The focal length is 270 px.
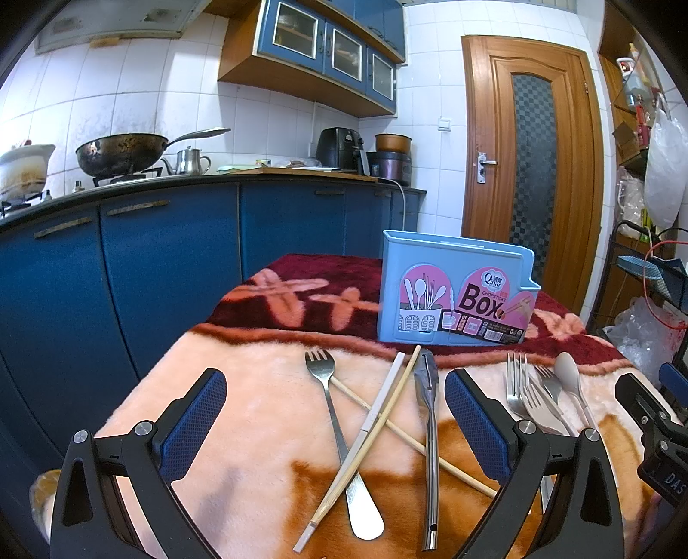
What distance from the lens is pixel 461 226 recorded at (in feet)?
4.76

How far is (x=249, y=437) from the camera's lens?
0.487 feet

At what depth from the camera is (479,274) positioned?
0.766 ft

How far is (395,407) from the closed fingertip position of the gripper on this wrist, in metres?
0.08

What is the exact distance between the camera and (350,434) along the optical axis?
0.16 metres

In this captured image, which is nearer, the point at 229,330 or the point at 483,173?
the point at 229,330

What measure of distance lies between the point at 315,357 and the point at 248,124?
1.27m

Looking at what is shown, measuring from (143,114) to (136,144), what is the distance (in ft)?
1.43

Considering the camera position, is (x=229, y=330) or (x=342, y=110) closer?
(x=229, y=330)

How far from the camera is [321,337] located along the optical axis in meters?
0.27

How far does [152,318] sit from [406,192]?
1.35 m

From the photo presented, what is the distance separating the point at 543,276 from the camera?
1172 millimetres

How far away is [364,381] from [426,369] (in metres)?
0.06

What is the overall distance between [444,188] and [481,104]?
1.967ft

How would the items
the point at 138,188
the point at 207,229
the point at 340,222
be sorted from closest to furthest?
the point at 138,188
the point at 207,229
the point at 340,222

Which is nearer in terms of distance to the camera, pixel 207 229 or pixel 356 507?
pixel 356 507

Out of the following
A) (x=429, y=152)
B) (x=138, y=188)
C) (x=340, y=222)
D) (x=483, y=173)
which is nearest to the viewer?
(x=138, y=188)

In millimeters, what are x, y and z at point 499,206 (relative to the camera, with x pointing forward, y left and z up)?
(1203, -885, 480)

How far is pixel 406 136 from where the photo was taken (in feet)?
4.38

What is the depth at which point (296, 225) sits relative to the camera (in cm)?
84.4

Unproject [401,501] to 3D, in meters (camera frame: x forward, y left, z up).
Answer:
(0.110, -0.035, -0.113)

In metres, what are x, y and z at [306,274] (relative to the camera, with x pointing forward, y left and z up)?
(0.450, 0.053, 0.034)

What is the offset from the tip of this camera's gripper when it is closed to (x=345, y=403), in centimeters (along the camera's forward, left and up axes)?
(5.3, -0.6, -4.5)

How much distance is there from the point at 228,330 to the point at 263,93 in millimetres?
1338

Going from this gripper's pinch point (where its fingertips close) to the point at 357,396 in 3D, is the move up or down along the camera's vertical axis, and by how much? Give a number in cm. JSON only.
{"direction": "down", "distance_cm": 4.2}

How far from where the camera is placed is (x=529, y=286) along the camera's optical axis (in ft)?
0.85

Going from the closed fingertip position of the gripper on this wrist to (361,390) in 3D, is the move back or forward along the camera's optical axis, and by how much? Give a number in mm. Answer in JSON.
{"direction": "forward", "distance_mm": 66}
